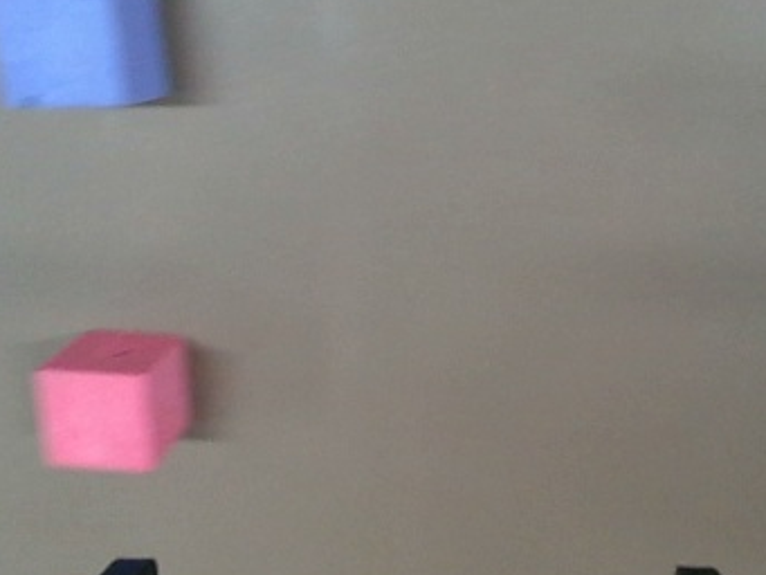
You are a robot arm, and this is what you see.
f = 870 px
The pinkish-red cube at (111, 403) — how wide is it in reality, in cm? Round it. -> Somewhere near 9 cm.
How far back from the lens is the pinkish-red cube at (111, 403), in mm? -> Maybe 477 mm.
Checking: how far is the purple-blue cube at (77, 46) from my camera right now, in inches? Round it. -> About 16 in from the camera.
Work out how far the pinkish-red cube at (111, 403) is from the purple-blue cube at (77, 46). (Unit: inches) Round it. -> Roughly 7 in in a straight line.
